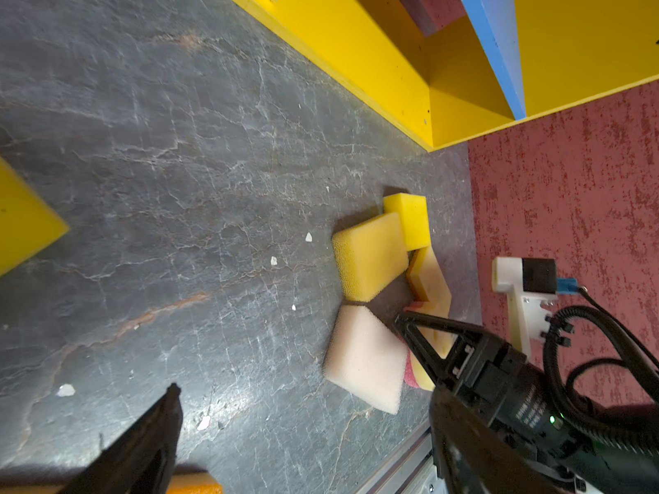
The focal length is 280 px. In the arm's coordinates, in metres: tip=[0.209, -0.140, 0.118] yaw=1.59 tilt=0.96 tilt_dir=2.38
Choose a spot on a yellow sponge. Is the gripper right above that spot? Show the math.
Yellow sponge: at (370, 251)
Going straight down, the gripper lands at: (173, 355)
Error right in the picture ≈ 0.184 m
Error up in the picture ≈ 0.074 m
Picture right, in the arm's axes = (cos(yaw), sin(yaw)) = (cos(1.59), sin(1.59)) = (-0.019, 1.000)
Picture up, in the arm's axes = (-sin(yaw), cos(yaw)) = (-1.000, -0.019)
Move = error right · picture right + error up · picture up = 0.184 · (-0.019, 1.000) + 0.074 · (-1.000, -0.019) = (-0.077, 0.183) m
Goal = tip + move = (0.209, -0.140) + (-0.077, 0.183) = (0.132, 0.043) m
Length of the move = √((-0.077)² + 0.183²) = 0.199 m
Lined up (within 0.02 m)? 0.199 ≥ 0.02, so no
